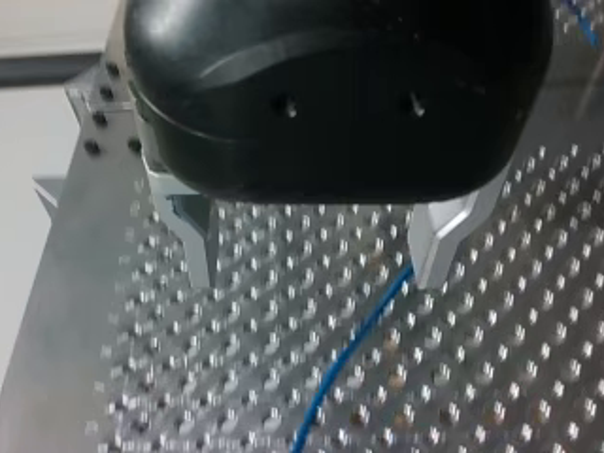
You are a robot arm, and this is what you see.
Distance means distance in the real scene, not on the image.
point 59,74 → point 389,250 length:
0.351 m
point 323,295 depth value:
0.305 m
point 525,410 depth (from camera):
0.261 m
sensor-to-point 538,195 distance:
0.346 m
